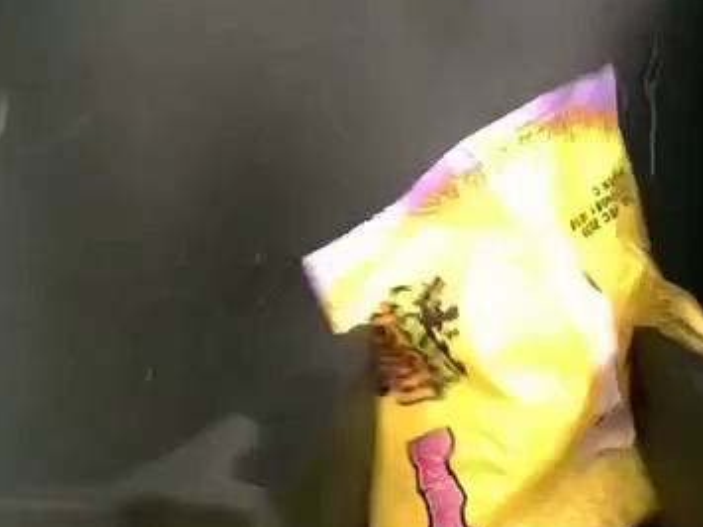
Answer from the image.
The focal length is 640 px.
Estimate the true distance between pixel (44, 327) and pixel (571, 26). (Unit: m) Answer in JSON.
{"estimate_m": 0.108}

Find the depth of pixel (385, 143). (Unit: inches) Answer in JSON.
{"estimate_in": 4.4}

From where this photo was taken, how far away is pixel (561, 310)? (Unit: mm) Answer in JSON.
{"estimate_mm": 90}

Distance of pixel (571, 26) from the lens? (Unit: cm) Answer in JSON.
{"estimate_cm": 12.5}

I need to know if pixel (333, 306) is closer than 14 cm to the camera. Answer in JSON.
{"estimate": true}

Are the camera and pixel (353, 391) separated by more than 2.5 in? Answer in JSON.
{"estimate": true}

